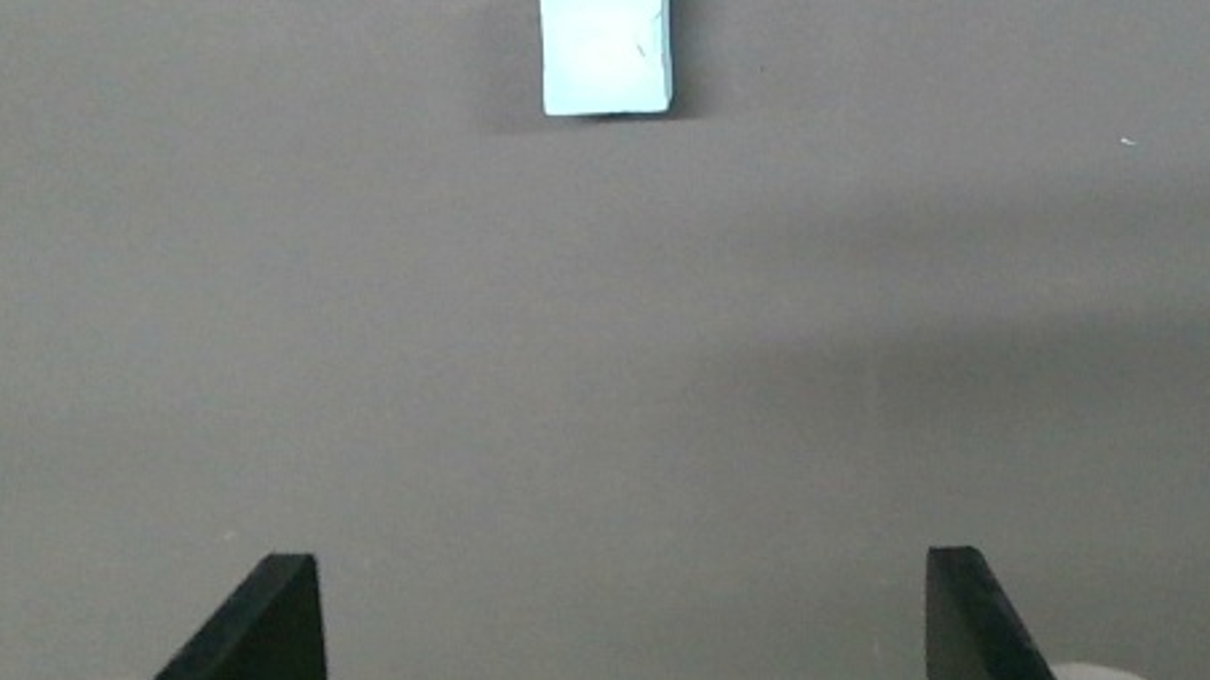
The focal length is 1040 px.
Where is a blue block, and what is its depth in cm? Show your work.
Position in the image: (606, 44)
Edges: (541, 47), (669, 43)
Span in pixels = sqrt((669 - 541)**2 + (47 - 43)**2) = 128 px
True span ~ 6.0 cm
Distance = focal length * true span / span in pixels = 1040 * 6.0 / 128 = 48.8 cm
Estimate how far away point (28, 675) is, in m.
0.63
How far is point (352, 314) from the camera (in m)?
0.57
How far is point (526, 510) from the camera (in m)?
0.59
